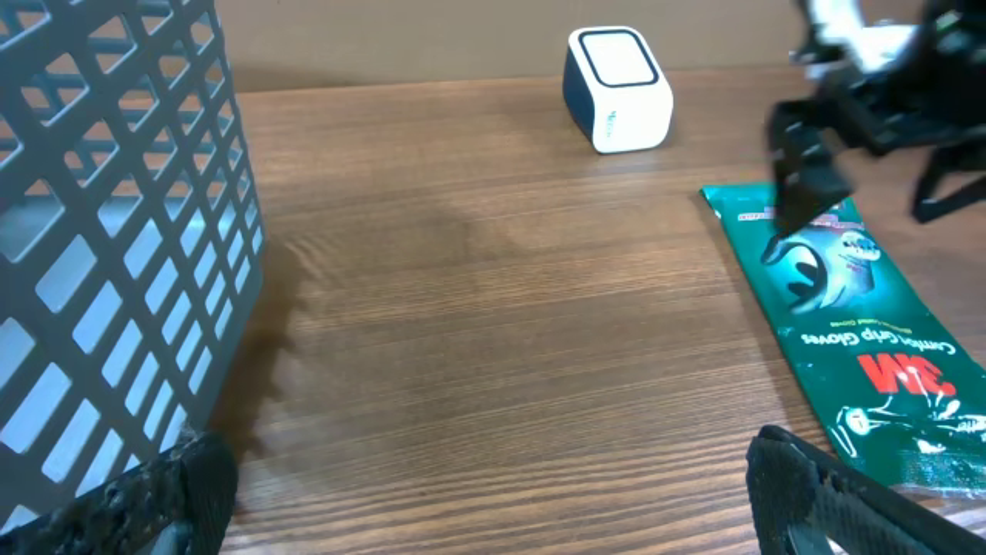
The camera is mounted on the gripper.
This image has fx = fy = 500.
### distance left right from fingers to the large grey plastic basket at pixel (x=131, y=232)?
left 0.141m

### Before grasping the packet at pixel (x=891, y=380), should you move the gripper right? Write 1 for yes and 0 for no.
1

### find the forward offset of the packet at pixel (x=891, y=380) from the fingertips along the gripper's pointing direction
0.203m

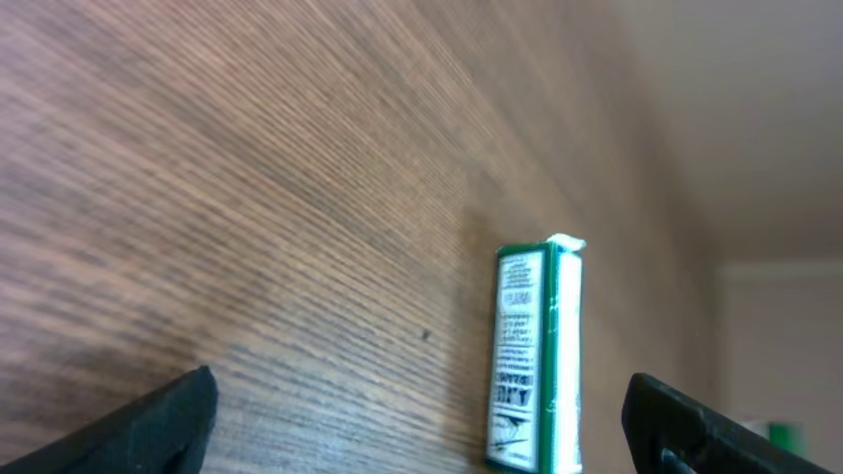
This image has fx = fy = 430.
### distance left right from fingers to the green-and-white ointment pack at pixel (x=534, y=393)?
right 0.045m

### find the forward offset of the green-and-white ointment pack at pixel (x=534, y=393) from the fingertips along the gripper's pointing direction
0.054m

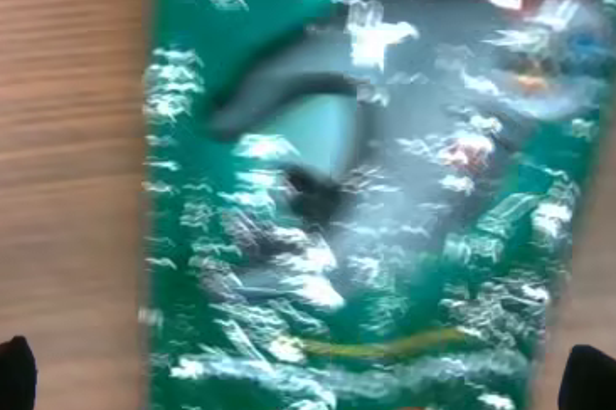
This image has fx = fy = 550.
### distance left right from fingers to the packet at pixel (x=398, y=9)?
right 0.025m

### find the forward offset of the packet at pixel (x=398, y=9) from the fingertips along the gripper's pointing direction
0.070m

